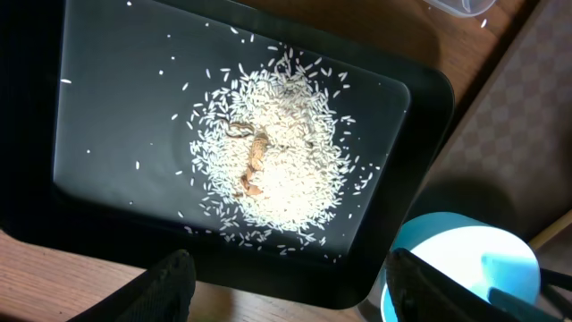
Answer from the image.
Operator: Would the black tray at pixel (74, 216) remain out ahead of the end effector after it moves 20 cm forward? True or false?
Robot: False
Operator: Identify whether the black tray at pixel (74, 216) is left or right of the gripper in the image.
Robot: Left
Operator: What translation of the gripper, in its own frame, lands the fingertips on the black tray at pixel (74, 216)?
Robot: Left by 16.9 cm, down by 6.7 cm, forward by 11.5 cm
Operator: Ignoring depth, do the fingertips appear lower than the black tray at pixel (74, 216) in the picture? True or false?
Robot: True
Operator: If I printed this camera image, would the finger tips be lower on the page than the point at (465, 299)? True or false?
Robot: False
